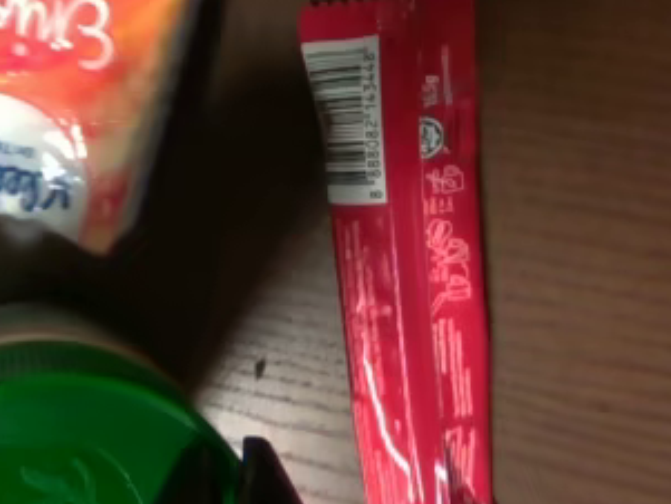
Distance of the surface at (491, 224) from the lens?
6.4in
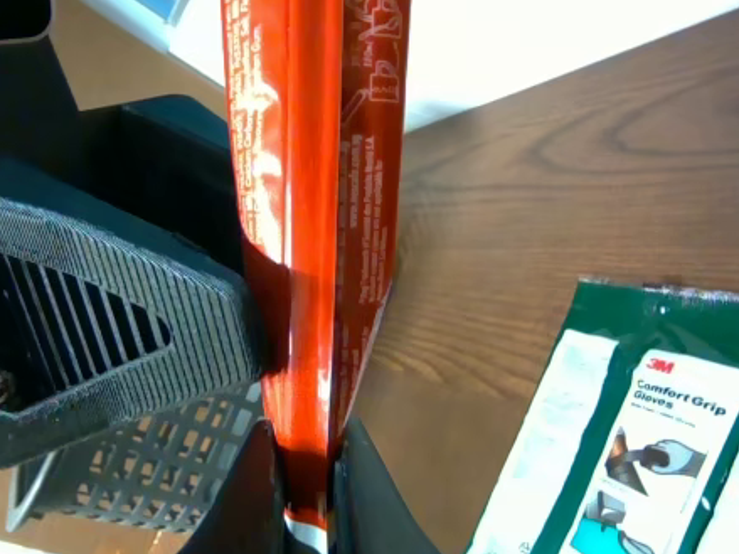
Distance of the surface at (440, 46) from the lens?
24.8in
